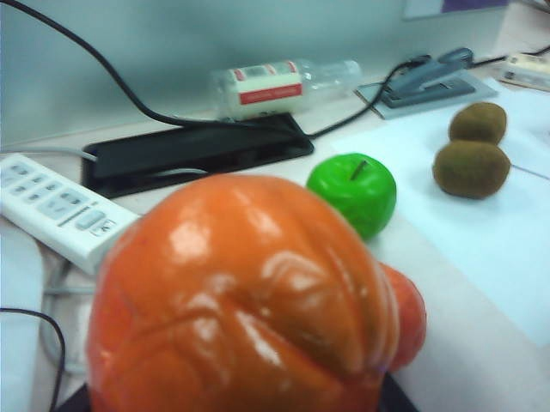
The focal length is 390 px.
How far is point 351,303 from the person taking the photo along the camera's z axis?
0.248 feet

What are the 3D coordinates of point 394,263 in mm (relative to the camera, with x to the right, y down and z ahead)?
(99, 50, 344)

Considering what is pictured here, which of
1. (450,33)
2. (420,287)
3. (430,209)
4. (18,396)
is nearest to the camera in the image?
(18,396)

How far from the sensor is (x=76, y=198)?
353mm

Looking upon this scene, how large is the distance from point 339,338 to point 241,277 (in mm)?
21

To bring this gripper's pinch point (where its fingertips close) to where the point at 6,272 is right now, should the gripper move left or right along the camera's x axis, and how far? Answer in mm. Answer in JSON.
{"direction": "left", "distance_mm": 193}

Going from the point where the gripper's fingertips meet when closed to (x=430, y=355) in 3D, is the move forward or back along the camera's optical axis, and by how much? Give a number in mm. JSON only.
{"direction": "forward", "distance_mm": 187}

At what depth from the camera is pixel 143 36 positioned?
0.46 metres

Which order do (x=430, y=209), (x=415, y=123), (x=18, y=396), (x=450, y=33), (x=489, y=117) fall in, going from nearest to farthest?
(x=18, y=396), (x=430, y=209), (x=489, y=117), (x=415, y=123), (x=450, y=33)

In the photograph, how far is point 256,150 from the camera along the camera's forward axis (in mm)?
458

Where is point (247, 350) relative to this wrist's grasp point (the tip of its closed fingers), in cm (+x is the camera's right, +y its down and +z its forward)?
(0.3, -1.3, -2.8)

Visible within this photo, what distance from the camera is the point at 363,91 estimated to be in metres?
0.57

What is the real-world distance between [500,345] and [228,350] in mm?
288

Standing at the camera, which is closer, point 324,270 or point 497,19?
point 324,270

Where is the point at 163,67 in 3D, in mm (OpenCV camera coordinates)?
(-149, -176, 492)

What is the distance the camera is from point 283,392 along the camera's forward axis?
2.64 inches

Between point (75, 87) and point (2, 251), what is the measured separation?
0.830ft

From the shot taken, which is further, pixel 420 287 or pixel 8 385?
pixel 420 287

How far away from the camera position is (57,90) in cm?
46.9

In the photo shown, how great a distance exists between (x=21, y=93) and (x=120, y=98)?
107 millimetres

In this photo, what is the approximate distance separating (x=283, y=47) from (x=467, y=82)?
10.91 inches

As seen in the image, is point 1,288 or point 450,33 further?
point 450,33

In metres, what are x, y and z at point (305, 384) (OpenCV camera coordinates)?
(0.004, 0.031, 0.069)

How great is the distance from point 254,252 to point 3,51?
0.49m

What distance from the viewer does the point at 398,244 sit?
0.36m

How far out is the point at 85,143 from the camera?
489 millimetres

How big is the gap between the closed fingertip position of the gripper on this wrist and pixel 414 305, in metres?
0.17
